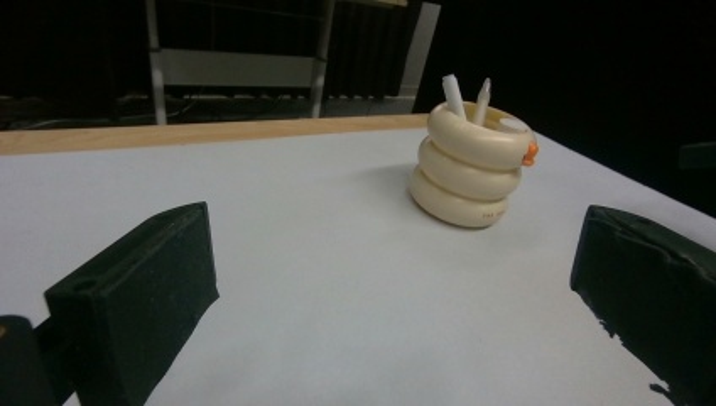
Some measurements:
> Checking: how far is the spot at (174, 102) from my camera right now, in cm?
192.9 centimetres
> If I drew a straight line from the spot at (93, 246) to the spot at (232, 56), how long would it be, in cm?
172.6 centimetres
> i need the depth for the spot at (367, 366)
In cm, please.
21.2 centimetres
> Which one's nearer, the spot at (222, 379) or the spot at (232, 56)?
the spot at (222, 379)
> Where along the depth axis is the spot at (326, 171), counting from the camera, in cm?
40.1 centimetres
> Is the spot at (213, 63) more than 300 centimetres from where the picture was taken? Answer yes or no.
no
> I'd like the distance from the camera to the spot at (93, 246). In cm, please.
24.5 centimetres
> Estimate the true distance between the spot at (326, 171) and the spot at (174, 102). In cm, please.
185.7 centimetres
